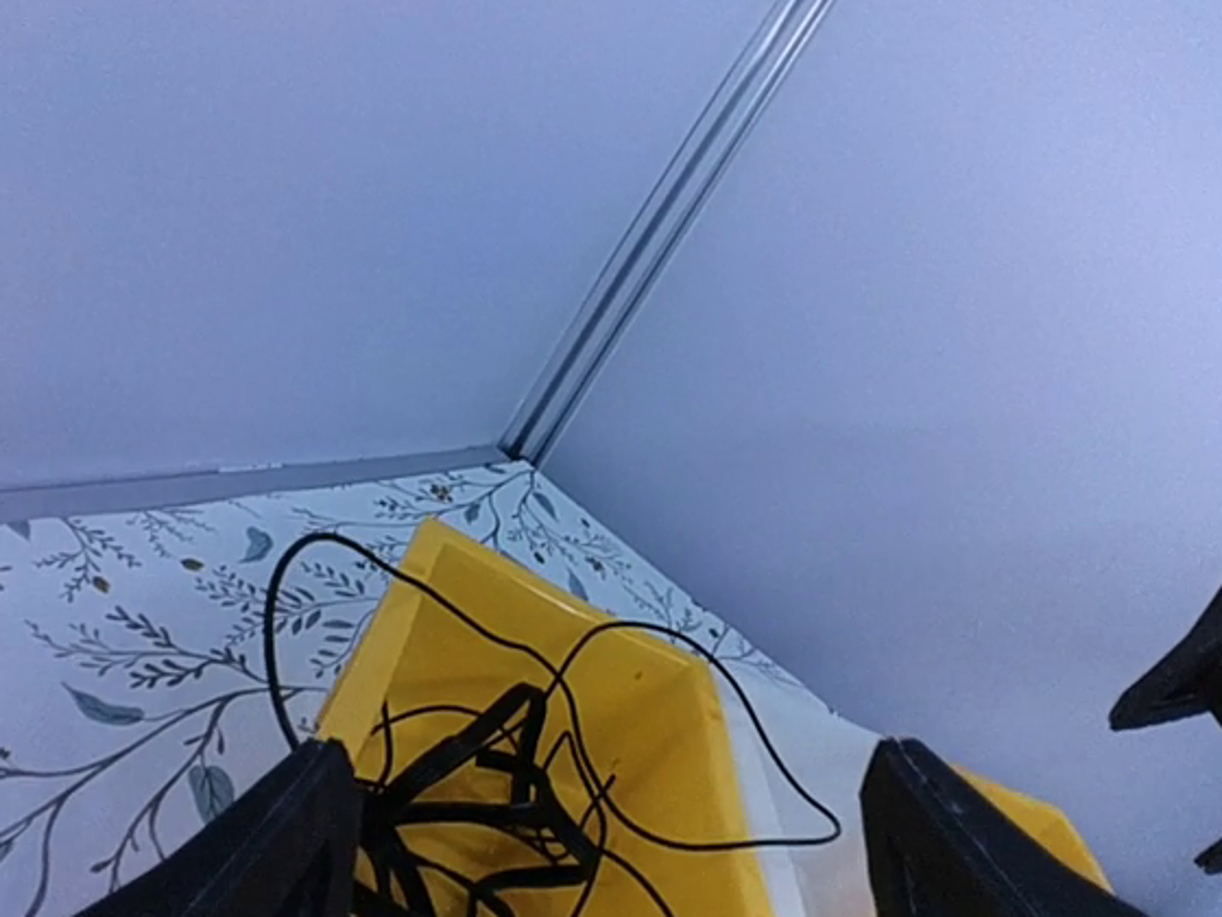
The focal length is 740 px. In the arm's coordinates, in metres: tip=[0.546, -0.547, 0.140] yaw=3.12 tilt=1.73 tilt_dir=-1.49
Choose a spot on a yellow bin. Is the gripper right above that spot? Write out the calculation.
Yellow bin: at (647, 695)
Where the gripper would land: below the picture
Error right in the picture ≈ 0.057 m
Error up in the picture ≈ 0.141 m
Picture right, in the arm's axes = (cos(yaw), sin(yaw)) = (cos(3.12), sin(3.12)) = (-1.000, 0.022)
Picture up, in the arm's axes = (-sin(yaw), cos(yaw)) = (-0.022, -1.000)
Move = error right · picture right + error up · picture up = 0.057 · (-1.000, 0.022) + 0.141 · (-0.022, -1.000) = (-0.060, -0.140) m
Target = tip + move = (0.546, -0.547) + (-0.060, -0.140) = (0.486, -0.687) m
Distance to move = √((-0.060)² + (-0.140)²) = 0.152 m
Lined up (within 0.02 m)? 0.152 ≥ 0.02, so no
